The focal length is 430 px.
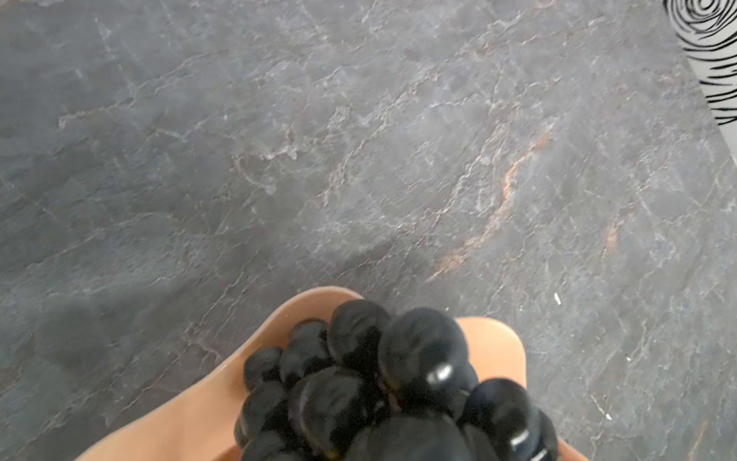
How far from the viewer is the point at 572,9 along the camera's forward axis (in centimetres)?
39.1

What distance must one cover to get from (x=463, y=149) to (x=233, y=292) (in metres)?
0.180

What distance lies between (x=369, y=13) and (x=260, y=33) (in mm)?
82

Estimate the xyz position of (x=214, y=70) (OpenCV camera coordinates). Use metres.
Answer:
(-0.088, -0.089, 0.258)

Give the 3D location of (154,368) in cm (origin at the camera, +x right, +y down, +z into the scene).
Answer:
(-9.9, 6.0, 22.0)

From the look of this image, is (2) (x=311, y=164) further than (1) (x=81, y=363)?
Yes

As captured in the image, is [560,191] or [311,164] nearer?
[311,164]

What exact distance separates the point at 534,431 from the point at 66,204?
0.227 meters

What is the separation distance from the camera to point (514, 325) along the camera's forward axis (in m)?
0.294

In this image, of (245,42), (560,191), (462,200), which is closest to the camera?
(245,42)

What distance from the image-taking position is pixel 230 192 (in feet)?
0.812

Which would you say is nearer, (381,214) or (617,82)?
(381,214)

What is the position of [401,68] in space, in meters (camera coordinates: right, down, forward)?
(0.025, -0.111, 0.304)

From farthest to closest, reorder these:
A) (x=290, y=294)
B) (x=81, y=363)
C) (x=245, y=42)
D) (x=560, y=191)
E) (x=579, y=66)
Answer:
(x=579, y=66) > (x=560, y=191) > (x=245, y=42) > (x=290, y=294) > (x=81, y=363)

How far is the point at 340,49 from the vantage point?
290 millimetres

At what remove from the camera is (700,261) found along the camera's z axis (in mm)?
382

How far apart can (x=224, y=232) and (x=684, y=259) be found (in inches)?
15.91

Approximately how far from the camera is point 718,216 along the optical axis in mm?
408

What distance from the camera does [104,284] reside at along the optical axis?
22.1cm

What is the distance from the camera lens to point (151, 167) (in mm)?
237

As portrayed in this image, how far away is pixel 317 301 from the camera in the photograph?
18.3 centimetres

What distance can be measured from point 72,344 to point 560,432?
0.290 m
